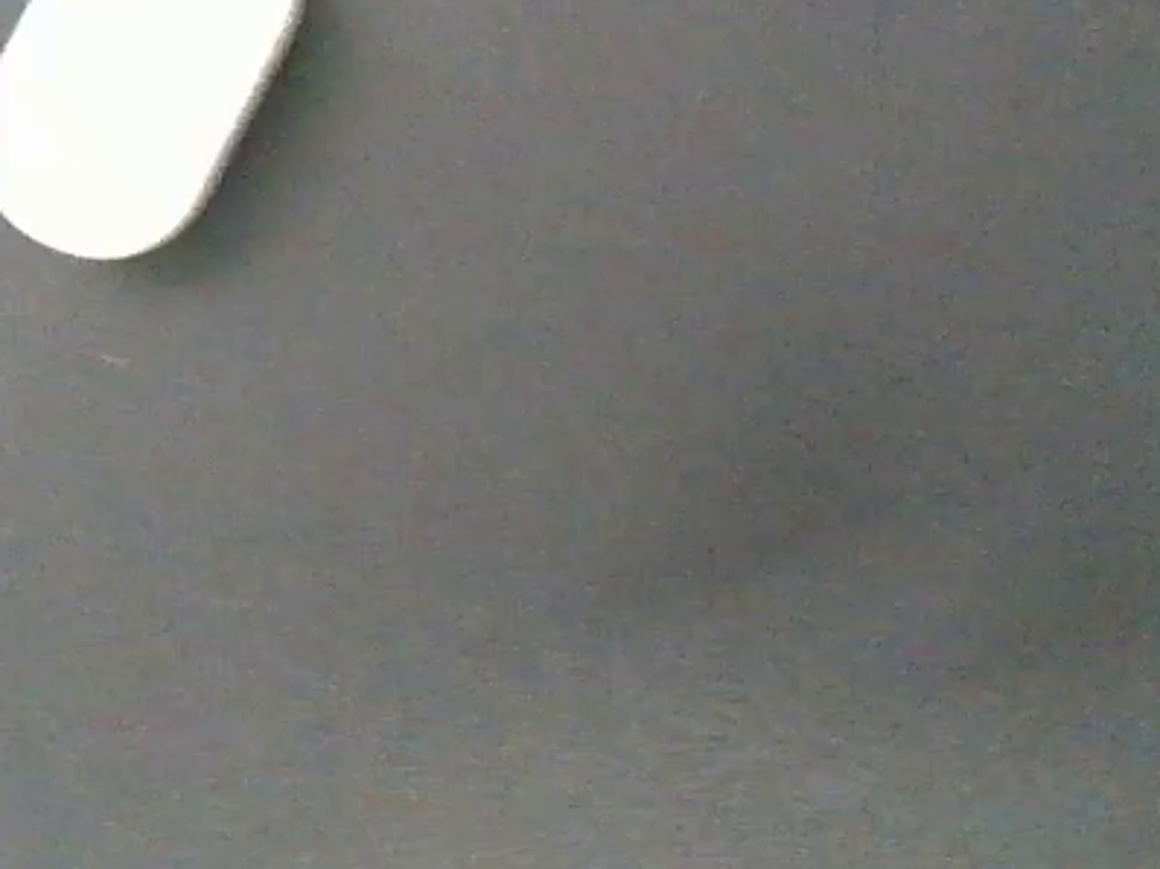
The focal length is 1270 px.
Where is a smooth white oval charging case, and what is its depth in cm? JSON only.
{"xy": [155, 30], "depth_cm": 19.6}
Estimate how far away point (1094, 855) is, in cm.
15.1
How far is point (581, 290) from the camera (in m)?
0.187
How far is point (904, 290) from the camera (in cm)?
17.2
